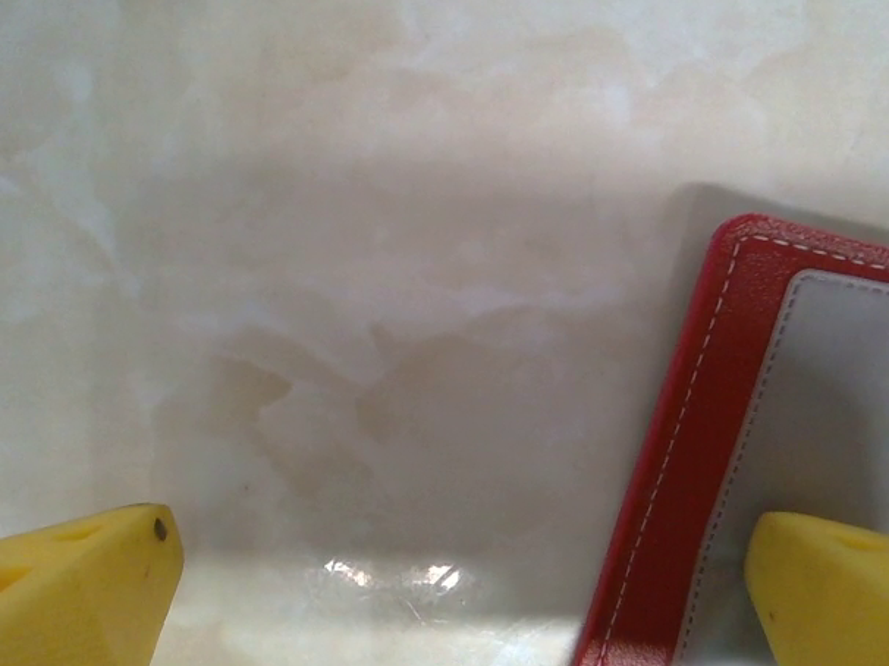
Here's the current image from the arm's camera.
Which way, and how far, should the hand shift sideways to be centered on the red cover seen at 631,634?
Best guess: 2.9 cm right.
